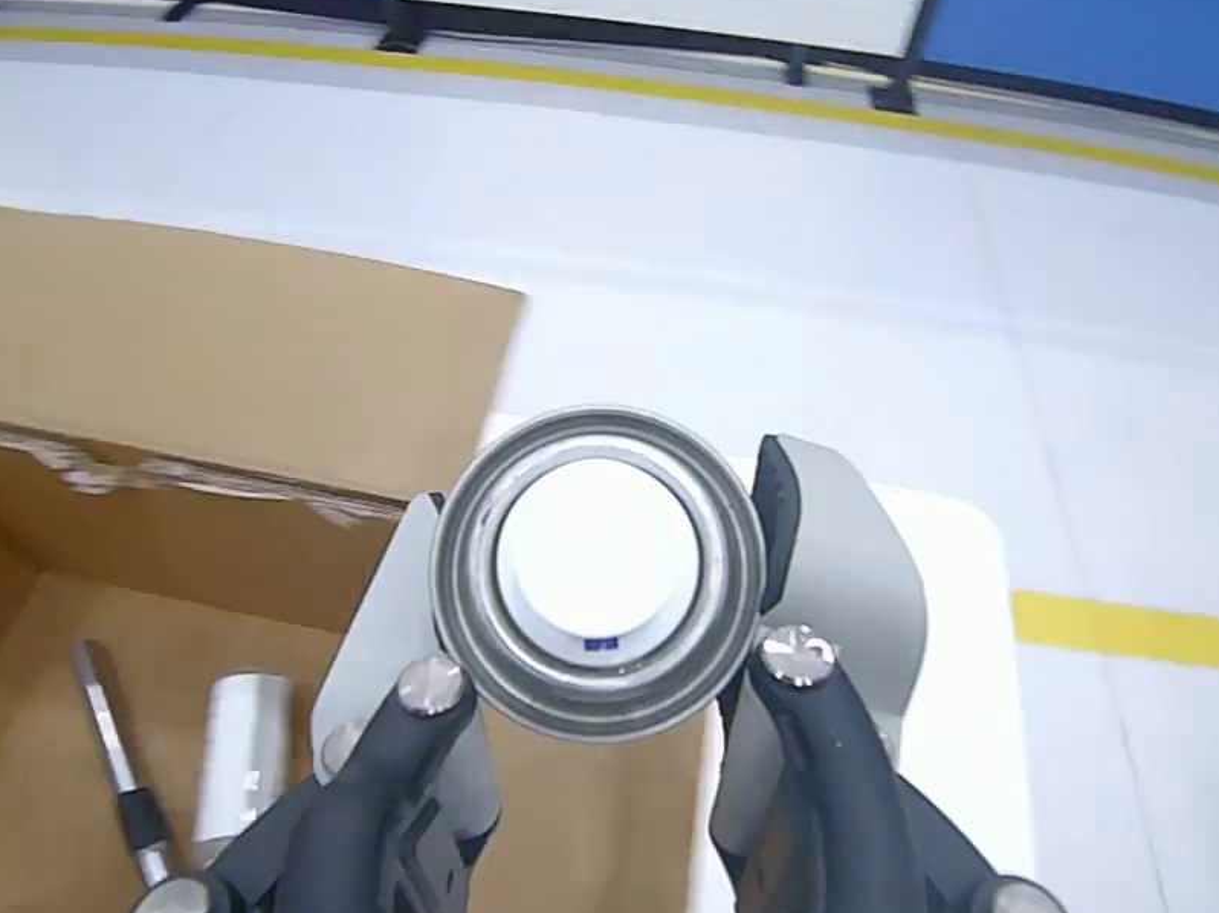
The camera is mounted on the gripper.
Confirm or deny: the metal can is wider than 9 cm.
no
